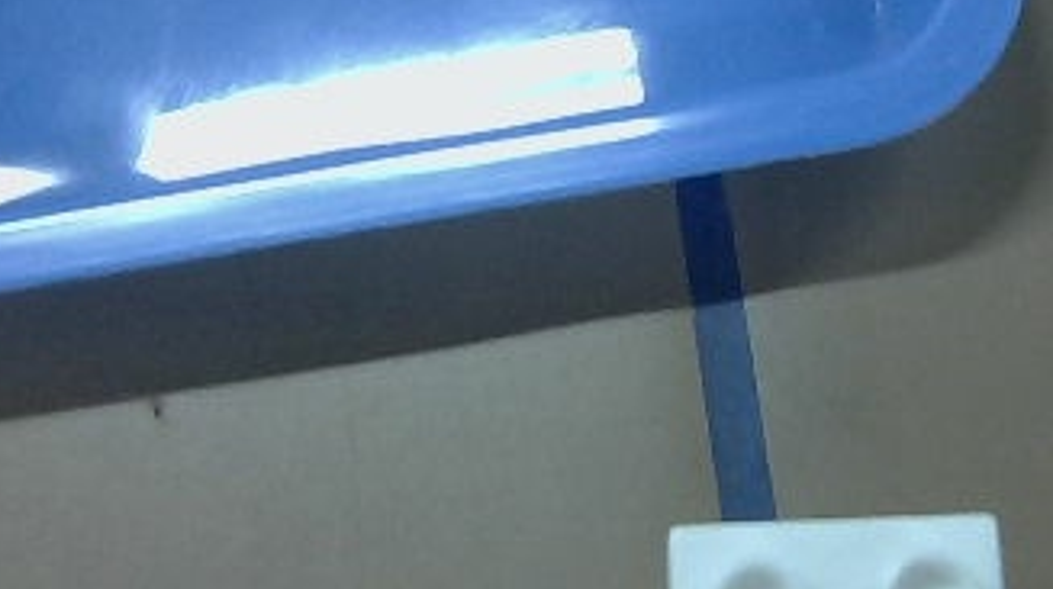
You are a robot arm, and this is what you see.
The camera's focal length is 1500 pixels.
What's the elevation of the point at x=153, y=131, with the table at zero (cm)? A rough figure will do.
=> 0
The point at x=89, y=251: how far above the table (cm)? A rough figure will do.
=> 3
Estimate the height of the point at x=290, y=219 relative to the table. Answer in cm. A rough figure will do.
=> 3
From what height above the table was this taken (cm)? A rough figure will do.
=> 27
